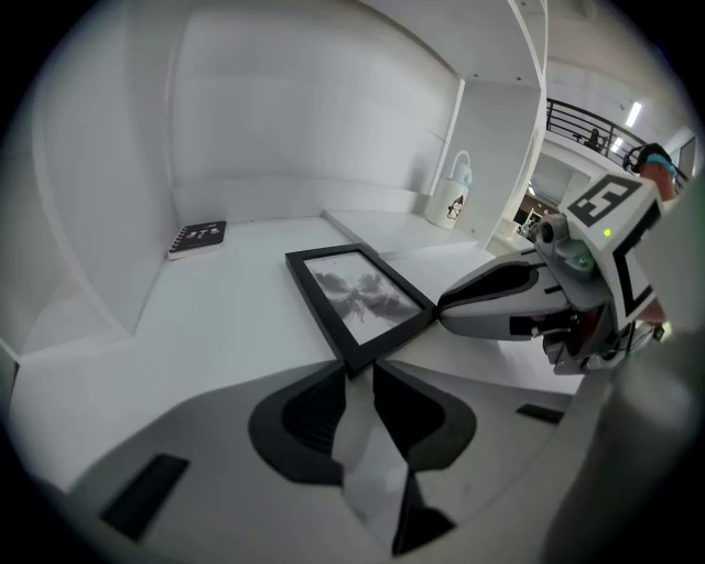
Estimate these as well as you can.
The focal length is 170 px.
Q1. Is the separation between pixel [272, 277] and the camera under 10 cm?
(A) No (B) Yes
A1. (A)

Q2. How far does the camera sit from pixel [206, 230]?
(A) 21 cm (B) 47 cm (C) 14 cm (D) 32 cm
A2. (A)

Q3. Of the two, pixel [215, 261] and pixel [325, 340], which one is farther back?
(A) pixel [325, 340] (B) pixel [215, 261]
A3. (B)

Q4. Estimate, in the real 3D scene, the distance from pixel [206, 230] to pixel [325, 340].
(A) 15 cm (B) 27 cm (C) 49 cm
A4. (B)

Q5. Which is nearer in depth, pixel [313, 317] or pixel [290, 225]?
(A) pixel [290, 225] (B) pixel [313, 317]
A5. (B)

